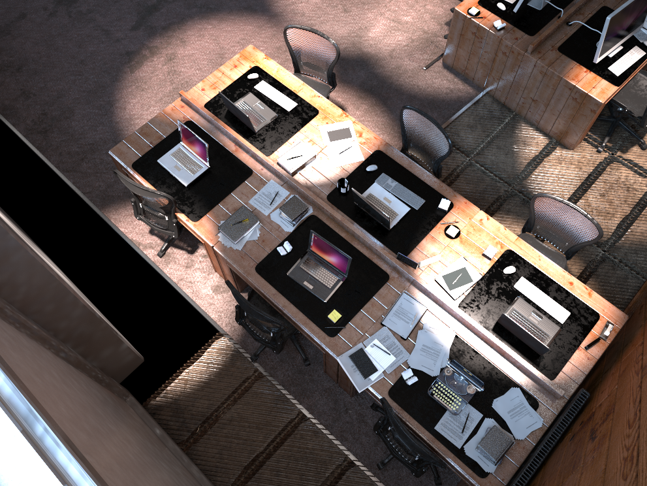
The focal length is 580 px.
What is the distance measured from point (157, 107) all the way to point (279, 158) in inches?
80.0

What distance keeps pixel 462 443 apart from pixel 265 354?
1835mm

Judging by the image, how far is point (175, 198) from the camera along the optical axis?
15.9 ft

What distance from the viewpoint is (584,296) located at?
443 centimetres

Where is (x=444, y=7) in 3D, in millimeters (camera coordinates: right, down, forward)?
(1437, -2799, 6881)

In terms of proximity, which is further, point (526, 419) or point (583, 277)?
point (583, 277)

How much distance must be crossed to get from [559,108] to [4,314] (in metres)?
5.09

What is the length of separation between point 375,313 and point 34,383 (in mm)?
2553

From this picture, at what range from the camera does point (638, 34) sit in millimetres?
5636

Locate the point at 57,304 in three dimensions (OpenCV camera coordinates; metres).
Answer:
(-1.59, 0.37, 3.46)

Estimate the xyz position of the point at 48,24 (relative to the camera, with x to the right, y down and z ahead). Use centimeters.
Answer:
(-324, -257, 681)

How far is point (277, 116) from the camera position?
522cm

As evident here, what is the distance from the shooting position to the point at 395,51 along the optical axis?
6.56 metres

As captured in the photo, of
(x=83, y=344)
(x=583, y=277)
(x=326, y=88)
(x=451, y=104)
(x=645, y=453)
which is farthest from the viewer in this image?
(x=451, y=104)

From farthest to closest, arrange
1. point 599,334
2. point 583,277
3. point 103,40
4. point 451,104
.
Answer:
point 103,40 > point 451,104 > point 583,277 > point 599,334

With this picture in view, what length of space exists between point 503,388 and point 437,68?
378 centimetres

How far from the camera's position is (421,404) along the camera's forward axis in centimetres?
407

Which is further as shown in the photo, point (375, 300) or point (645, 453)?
point (375, 300)

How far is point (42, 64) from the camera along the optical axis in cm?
651

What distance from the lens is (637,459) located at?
97.4 inches

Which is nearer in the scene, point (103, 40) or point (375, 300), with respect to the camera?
point (375, 300)

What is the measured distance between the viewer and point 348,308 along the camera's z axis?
439 centimetres

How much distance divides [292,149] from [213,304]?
1.55 meters
